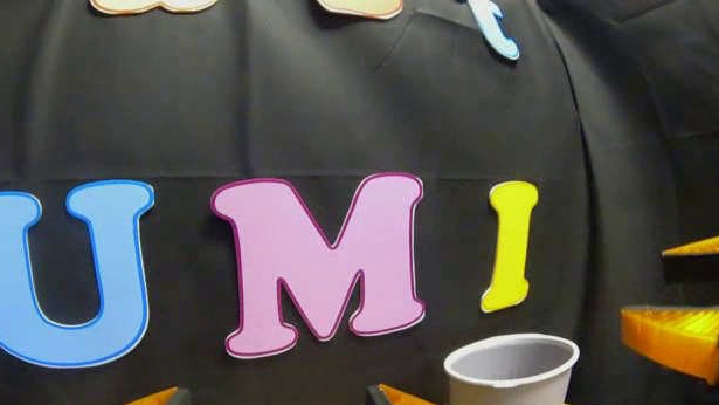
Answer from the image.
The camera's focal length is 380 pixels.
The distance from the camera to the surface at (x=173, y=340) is 44.1 cm.
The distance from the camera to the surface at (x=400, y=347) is 60.6 cm.
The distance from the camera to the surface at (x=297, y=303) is 52.4 cm.
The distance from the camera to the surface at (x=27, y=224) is 34.8 cm.
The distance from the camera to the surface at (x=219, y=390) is 46.8 cm.
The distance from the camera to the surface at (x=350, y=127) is 57.7 cm.
